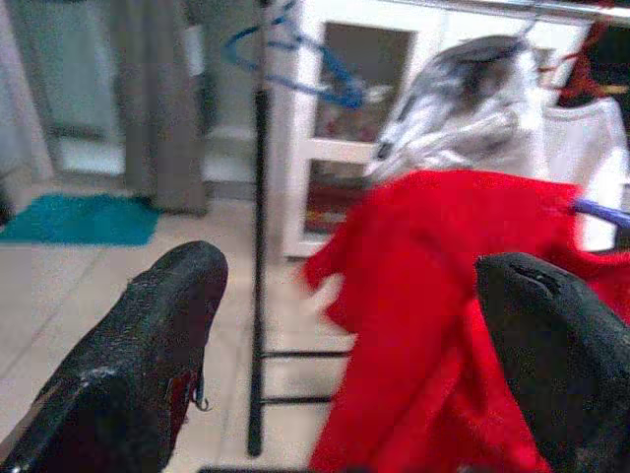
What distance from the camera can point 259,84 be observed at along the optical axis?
61.2 centimetres

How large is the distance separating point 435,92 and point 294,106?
1.365 ft

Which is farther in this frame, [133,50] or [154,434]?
[133,50]

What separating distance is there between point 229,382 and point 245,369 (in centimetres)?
5.4

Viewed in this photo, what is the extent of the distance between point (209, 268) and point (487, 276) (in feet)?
0.216

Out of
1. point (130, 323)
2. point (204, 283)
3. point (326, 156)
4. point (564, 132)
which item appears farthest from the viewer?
point (326, 156)

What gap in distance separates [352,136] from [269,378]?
2.220ft

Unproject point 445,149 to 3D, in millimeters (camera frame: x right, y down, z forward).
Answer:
(205, -142, 630)

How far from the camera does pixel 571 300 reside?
7.1 cm

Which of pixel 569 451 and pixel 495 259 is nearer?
pixel 569 451

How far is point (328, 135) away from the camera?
1.093m

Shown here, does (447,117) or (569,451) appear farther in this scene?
(447,117)

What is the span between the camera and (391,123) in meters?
0.747

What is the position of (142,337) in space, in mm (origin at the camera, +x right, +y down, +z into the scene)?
(-27, 15, 63)

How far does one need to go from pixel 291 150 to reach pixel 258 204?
437mm

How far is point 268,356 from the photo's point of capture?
1.032 m

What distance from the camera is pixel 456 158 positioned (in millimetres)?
626

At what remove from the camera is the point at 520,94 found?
1.887ft

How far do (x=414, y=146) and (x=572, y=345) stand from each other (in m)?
0.629

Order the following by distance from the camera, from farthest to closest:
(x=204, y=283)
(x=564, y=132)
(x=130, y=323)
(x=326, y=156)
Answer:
(x=326, y=156) > (x=564, y=132) > (x=204, y=283) > (x=130, y=323)

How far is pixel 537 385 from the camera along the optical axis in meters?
0.074

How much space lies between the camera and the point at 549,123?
0.665 m

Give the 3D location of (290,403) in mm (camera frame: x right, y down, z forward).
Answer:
(-59, 385, 932)
